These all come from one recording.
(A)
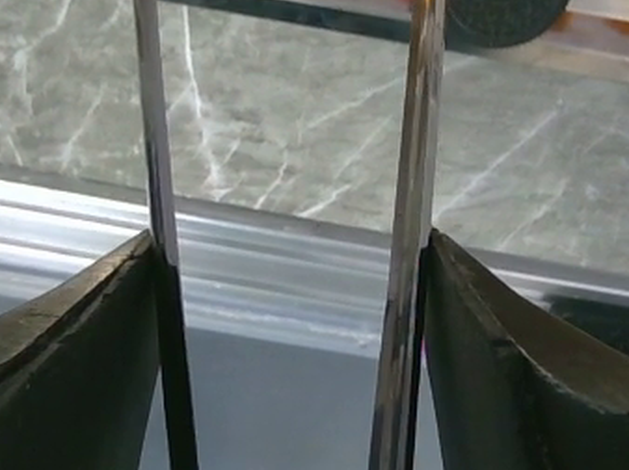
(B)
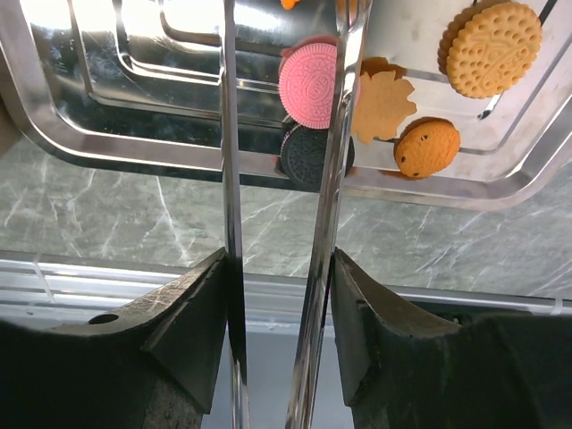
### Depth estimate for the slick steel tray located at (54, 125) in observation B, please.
Relative to the camera, the slick steel tray located at (54, 125) in observation B sits at a depth of 21.1 centimetres.

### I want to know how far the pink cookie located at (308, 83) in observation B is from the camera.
The distance between the camera and the pink cookie located at (308, 83) in observation B comes out to 19.0 centimetres.

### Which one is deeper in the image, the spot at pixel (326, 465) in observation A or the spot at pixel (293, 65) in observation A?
Ranking the spot at pixel (293, 65) in observation A and the spot at pixel (326, 465) in observation A by depth, the farther comes out as the spot at pixel (326, 465) in observation A.

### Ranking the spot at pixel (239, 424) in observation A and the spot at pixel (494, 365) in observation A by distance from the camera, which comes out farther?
Ranking the spot at pixel (239, 424) in observation A and the spot at pixel (494, 365) in observation A by depth, the farther comes out as the spot at pixel (239, 424) in observation A.

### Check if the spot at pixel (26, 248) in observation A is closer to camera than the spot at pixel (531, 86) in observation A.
nope

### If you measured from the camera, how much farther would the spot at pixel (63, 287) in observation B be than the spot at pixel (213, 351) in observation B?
Seen from the camera, the spot at pixel (63, 287) in observation B lies further off than the spot at pixel (213, 351) in observation B by about 21.1 centimetres.

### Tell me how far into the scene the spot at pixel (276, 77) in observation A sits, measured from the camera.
By my estimate, the spot at pixel (276, 77) in observation A is 28.4 centimetres from the camera.

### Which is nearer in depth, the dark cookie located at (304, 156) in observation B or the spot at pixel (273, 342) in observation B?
Of the dark cookie located at (304, 156) in observation B and the spot at pixel (273, 342) in observation B, the shallower in depth is the dark cookie located at (304, 156) in observation B.

